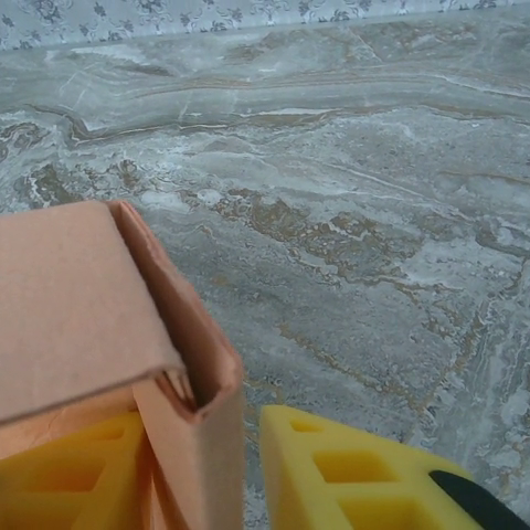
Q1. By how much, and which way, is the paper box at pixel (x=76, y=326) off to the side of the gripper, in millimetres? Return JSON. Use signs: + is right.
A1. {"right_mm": -20}

